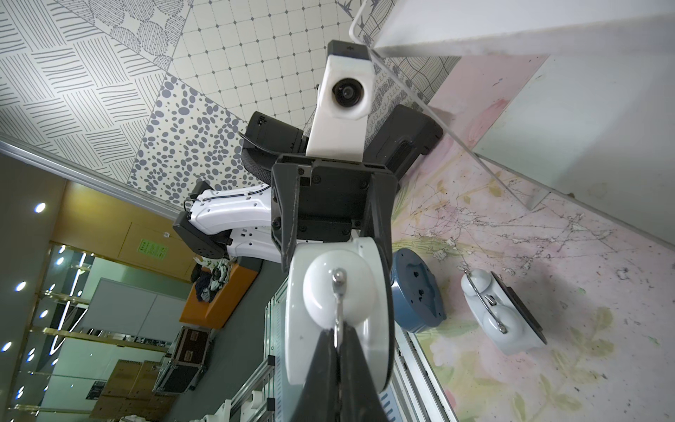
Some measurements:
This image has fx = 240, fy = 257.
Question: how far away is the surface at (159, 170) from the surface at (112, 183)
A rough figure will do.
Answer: 0.12 m

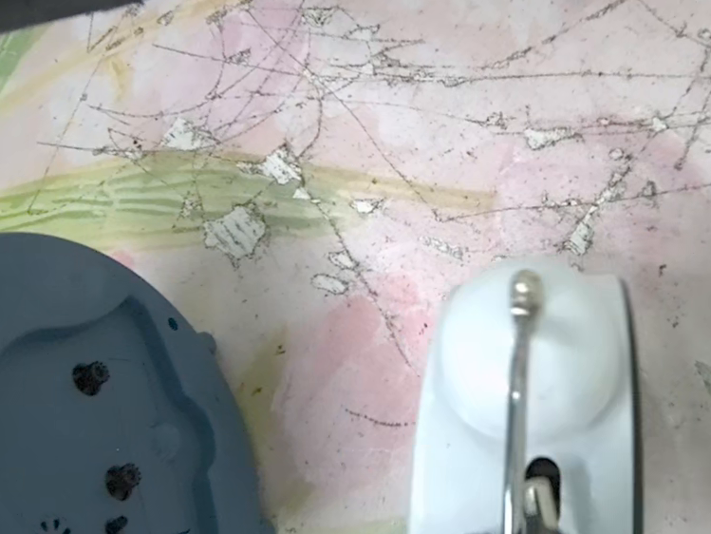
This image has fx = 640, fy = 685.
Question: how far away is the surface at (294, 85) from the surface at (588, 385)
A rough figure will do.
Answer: 0.20 m

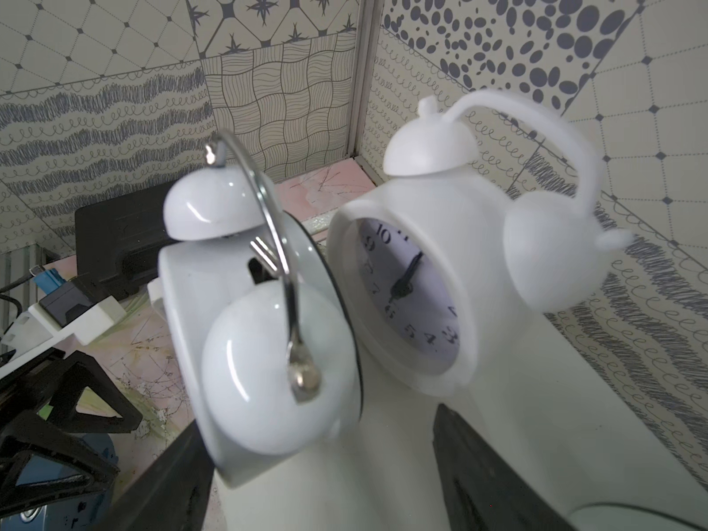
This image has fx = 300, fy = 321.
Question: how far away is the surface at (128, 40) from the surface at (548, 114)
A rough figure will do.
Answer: 0.55 m

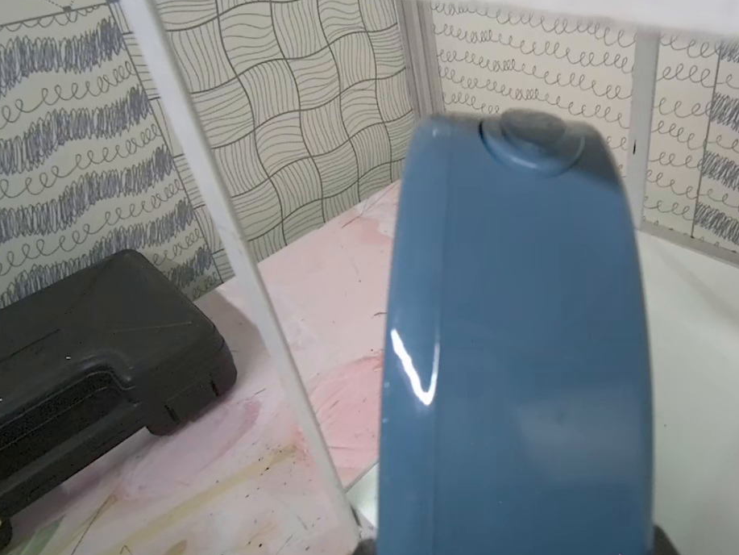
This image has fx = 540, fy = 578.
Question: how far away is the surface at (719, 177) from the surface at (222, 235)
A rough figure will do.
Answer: 0.51 m

